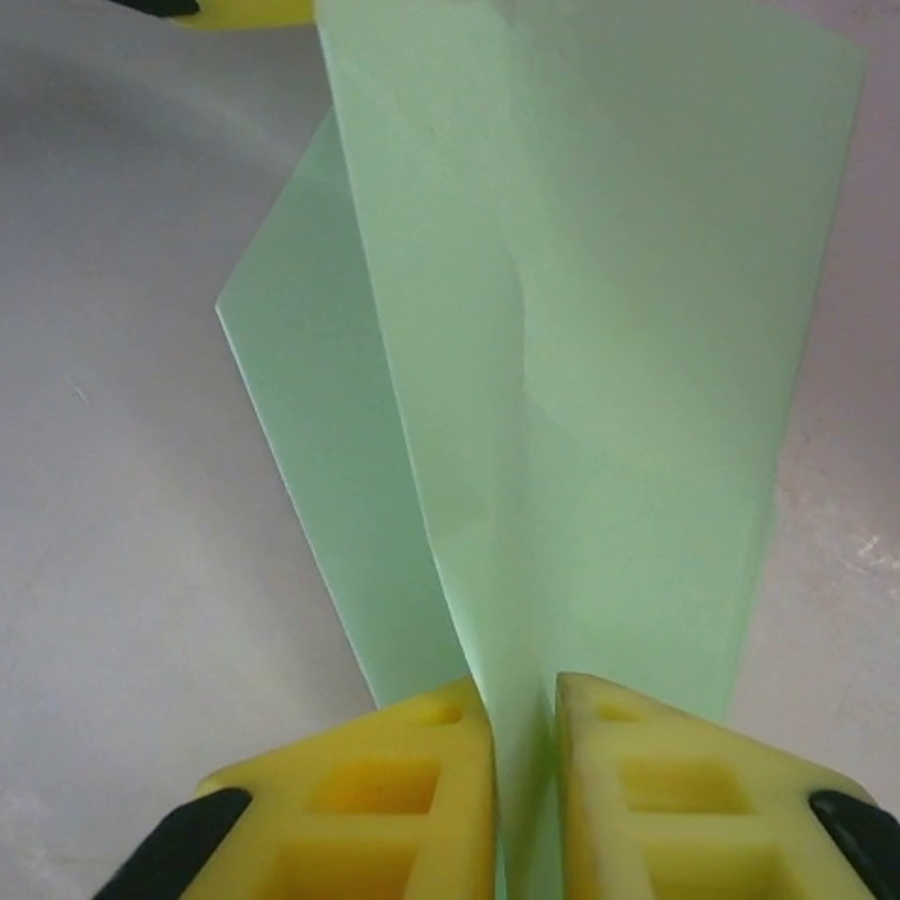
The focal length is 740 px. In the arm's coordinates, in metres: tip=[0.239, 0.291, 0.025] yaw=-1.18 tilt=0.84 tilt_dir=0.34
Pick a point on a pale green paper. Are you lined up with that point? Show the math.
Pale green paper: pixel (297, 314)
Going straight down, the gripper lands at: (532, 713)
Error right in the picture ≈ -0.039 m
Error up in the picture ≈ 0.065 m
Picture right, in the arm's axes = (cos(yaw), sin(yaw)) = (cos(-1.18), sin(-1.18)) = (0.381, -0.925)
Picture up, in the arm's axes = (-sin(yaw), cos(yaw)) = (0.925, 0.381)
Move = error right × picture right + error up × picture up = -0.039 × (0.381, -0.925) + 0.065 × (0.925, 0.381) = (0.045, 0.061) m
Goal = tip + move = (0.239, 0.291) + (0.045, 0.061) = (0.284, 0.352) m
Distance to move = √(0.045² + 0.061²) = 0.076 m
Lined up (within 0.02 m)? 0.076 ≥ 0.02, so no
